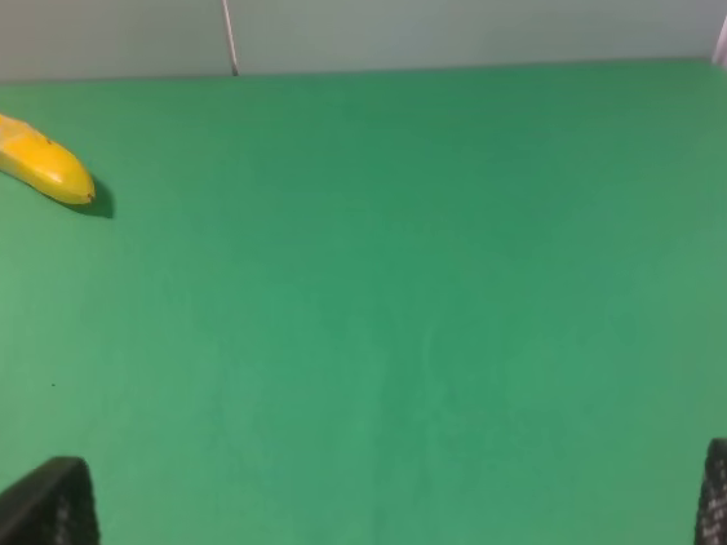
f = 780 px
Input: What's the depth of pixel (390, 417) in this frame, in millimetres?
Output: Roughly 420 millimetres from the viewpoint.
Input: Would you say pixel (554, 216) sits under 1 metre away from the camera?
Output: yes
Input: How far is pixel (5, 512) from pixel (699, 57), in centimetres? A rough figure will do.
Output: Around 68 centimetres.
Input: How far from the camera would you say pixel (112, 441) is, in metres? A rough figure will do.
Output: About 0.42 metres from the camera.
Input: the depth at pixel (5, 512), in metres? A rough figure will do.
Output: It's roughly 0.09 metres from the lens.
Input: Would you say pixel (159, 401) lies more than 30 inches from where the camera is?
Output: no
